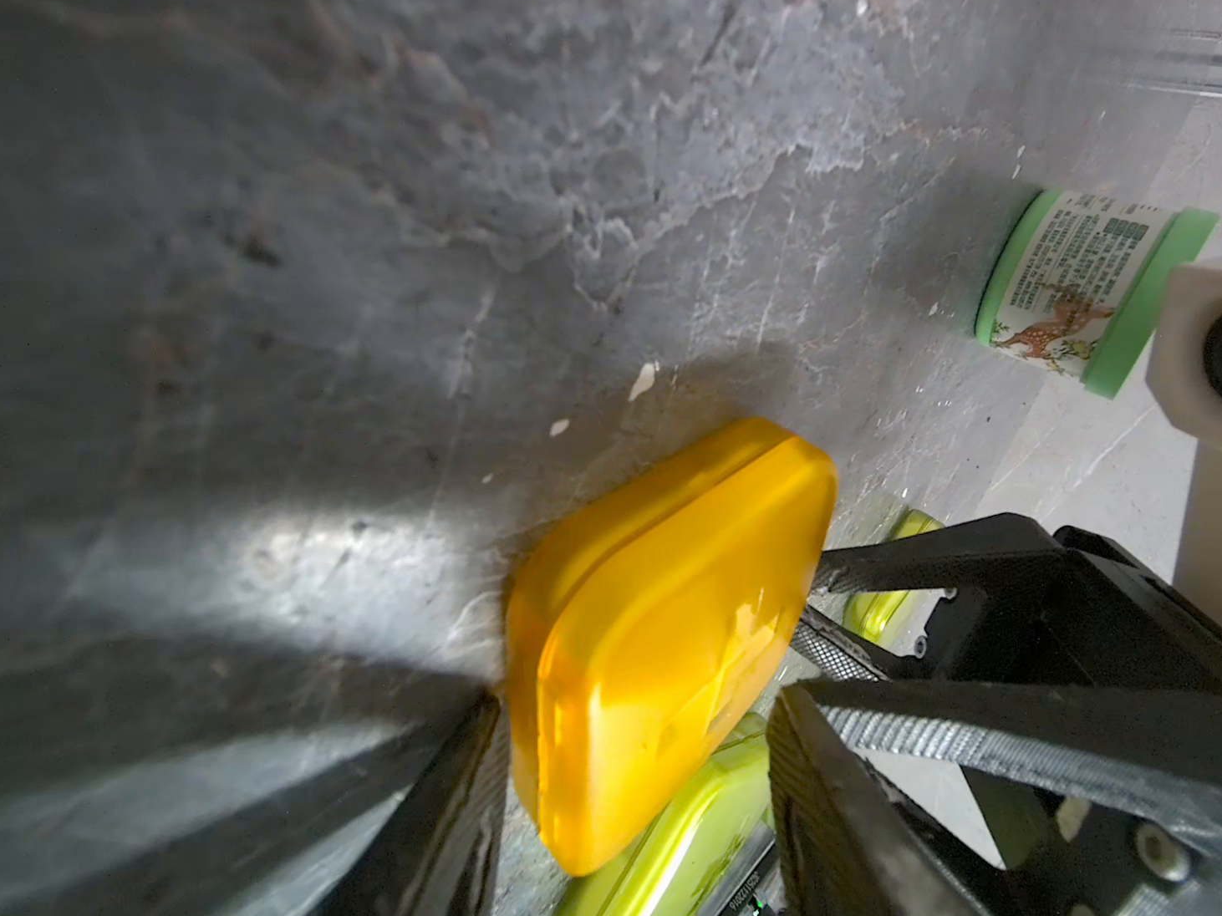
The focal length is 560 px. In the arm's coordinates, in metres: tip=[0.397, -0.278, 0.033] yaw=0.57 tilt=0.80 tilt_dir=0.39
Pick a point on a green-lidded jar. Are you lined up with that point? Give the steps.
Green-lidded jar: at (1070, 307)
Spot straight below the gripper: (636, 729)
Offset right in the image ≈ 0.201 m
Offset up in the image ≈ 0.012 m
Image right, in the arm's axes = (cos(yaw), sin(yaw)) = (cos(0.57), sin(0.57)) = (0.842, 0.540)
Image up, in the arm's axes = (-sin(yaw), cos(yaw)) = (-0.540, 0.842)
Move = offset right × image right + offset up × image up = 0.201 × (0.842, 0.540) + 0.012 × (-0.540, 0.842) = (0.163, 0.119) m
Target = tip + move = (0.397, -0.278) + (0.163, 0.119) = (0.560, -0.159) m
Distance to move = √(0.163² + 0.119²) = 0.202 m
Lined up (within 0.02 m)? 0.202 ≥ 0.02, so no
